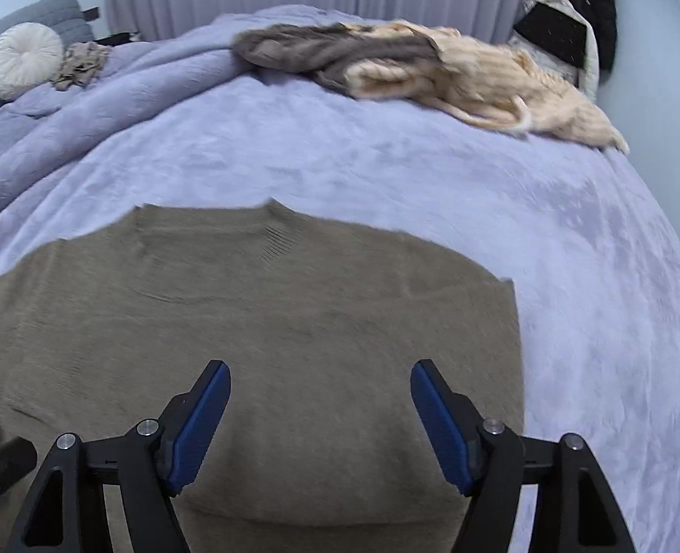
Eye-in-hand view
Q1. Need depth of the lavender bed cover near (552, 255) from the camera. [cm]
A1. 24.6

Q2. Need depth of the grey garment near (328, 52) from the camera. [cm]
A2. 38.1

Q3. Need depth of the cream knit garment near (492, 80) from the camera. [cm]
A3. 36.0

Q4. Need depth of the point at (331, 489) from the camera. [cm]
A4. 13.0

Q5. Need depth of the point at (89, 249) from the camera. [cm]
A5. 21.1

